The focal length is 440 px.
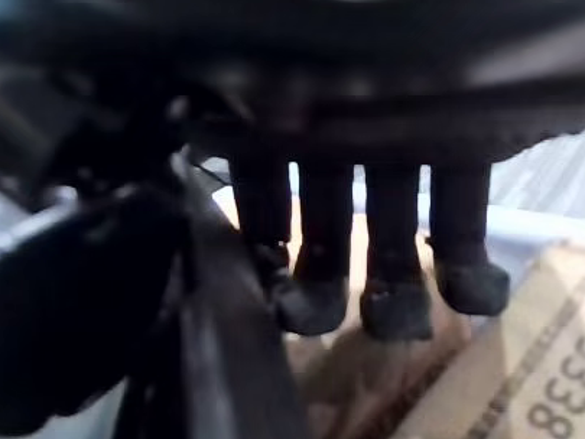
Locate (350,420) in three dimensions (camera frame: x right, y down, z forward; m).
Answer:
(0.015, 0.053, 0.108)

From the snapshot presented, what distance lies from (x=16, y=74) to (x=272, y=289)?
2.38 inches

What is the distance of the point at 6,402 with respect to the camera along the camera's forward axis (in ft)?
0.18

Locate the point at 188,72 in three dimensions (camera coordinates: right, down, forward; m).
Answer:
(-0.013, -0.018, 0.056)

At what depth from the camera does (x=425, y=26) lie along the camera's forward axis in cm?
5.1

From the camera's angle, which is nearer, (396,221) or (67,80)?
(67,80)

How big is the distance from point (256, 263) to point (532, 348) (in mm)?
65

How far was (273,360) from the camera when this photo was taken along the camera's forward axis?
0.06m

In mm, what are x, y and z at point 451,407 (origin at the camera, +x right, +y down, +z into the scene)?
(35, 41, 90)

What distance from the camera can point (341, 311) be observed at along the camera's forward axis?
0.10 m

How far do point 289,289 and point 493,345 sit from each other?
0.05 m

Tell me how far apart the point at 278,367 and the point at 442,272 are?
0.06m

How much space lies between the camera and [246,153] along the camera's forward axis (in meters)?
0.07

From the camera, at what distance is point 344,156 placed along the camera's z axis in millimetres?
69

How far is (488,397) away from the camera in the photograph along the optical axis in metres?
0.09

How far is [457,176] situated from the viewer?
9.5 cm

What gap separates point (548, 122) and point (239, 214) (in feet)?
0.23

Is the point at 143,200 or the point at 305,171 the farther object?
the point at 305,171

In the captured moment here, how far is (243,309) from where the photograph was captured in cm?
6.2

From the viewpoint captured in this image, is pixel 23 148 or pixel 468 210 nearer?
pixel 23 148

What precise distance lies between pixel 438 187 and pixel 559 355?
4.6cm
